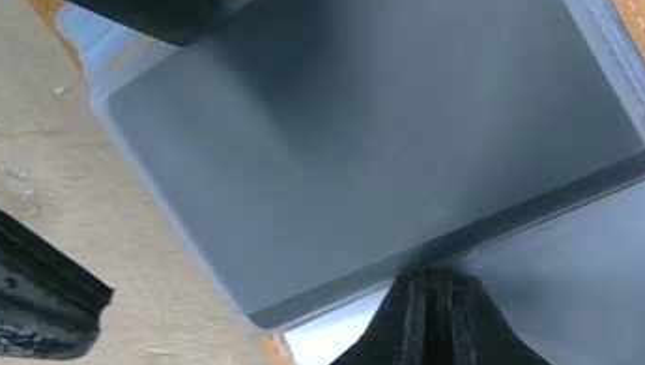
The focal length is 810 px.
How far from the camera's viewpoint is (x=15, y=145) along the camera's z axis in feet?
0.626

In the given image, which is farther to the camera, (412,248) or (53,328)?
(412,248)

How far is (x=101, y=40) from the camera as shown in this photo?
0.507ft

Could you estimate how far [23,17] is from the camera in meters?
0.176

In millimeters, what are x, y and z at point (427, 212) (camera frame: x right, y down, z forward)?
(18, 5, 140)

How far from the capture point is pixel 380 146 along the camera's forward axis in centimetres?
13.8

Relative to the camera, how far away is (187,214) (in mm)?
160

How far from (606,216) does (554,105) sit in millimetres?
21

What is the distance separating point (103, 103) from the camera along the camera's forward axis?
15.8 centimetres

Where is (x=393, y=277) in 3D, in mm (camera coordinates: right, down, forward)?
(13, 17, 148)

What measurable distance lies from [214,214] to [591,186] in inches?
2.77

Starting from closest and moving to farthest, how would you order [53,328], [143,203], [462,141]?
[53,328], [462,141], [143,203]

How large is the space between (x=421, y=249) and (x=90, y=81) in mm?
69

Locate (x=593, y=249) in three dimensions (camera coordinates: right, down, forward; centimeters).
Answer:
(4.6, 1.1, 13.3)

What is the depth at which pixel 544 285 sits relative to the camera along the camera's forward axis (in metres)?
0.139

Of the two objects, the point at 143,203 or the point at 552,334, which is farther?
the point at 143,203

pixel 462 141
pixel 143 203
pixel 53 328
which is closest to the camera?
pixel 53 328

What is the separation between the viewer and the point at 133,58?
0.497 feet

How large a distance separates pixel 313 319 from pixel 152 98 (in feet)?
0.168

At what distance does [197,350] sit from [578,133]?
0.105 m

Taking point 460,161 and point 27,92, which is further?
point 27,92

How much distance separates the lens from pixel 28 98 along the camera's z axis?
0.602 ft

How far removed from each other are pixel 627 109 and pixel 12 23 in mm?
127
